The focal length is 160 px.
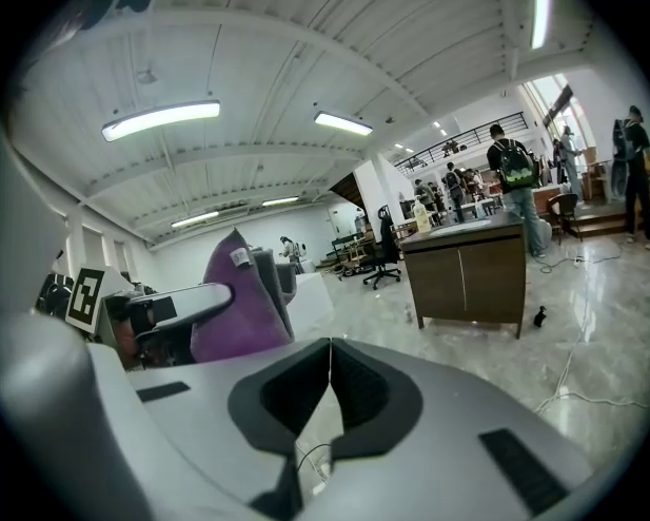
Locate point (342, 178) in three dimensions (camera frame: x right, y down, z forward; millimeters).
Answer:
(575, -2678, 4854)

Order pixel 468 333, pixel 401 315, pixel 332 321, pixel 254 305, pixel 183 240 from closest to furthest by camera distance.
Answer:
pixel 254 305 < pixel 468 333 < pixel 401 315 < pixel 332 321 < pixel 183 240

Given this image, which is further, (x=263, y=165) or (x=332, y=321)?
(x=263, y=165)

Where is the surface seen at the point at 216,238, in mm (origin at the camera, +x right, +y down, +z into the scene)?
(-3316, -656, 4331)

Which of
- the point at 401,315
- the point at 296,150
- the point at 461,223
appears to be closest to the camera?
the point at 461,223

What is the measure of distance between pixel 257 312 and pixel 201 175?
3524 mm

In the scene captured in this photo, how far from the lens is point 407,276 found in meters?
2.38

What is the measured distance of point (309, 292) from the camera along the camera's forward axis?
2.05 m

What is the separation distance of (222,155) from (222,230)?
3024 mm

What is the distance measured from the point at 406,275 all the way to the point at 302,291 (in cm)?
168.7

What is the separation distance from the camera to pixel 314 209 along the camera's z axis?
5.53 m

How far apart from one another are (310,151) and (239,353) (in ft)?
11.77

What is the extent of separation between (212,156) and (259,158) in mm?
1033

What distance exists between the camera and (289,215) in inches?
199.62

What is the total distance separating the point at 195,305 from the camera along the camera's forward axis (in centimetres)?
12.6

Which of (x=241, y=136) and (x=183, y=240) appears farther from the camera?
(x=183, y=240)

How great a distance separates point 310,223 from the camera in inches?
213.60

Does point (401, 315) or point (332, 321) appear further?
point (332, 321)

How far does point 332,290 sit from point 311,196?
135.79 inches

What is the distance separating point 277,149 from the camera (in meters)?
2.47

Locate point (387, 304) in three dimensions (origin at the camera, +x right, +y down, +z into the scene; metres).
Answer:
(0.753, 0.533, 1.819)

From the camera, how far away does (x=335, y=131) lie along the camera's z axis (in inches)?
101.27

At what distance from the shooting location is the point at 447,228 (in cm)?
101.4
